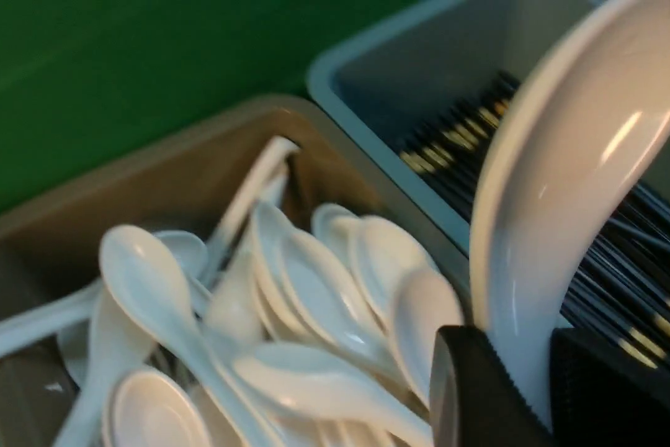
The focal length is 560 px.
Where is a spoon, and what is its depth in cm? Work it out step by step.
Location: (303, 376)
Edge pixels: (238, 358), (422, 419)
Size in the image = √((422 - 238)² + (419 - 358)²) = 194 px
True size ≈ 8.2 cm
Depth = focal length · true size / size in the image = 560 · 8.2 / 194 = 23.7 cm
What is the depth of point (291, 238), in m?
0.267
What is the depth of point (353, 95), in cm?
36.1
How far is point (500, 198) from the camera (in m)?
0.111
